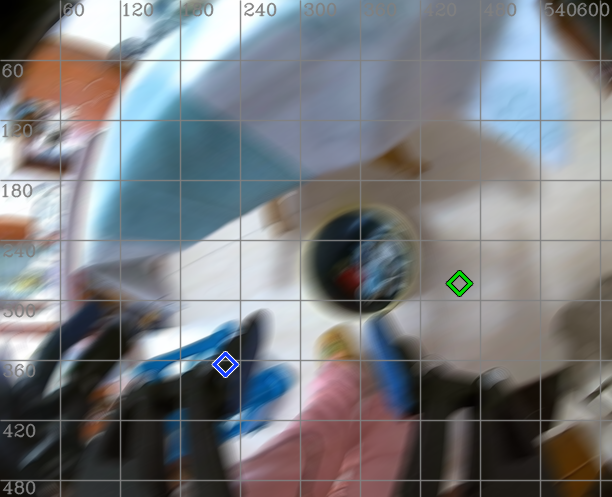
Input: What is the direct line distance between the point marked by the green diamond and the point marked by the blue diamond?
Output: 664 mm
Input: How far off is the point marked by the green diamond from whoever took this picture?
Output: 575 mm
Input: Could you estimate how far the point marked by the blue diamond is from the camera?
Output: 77 mm
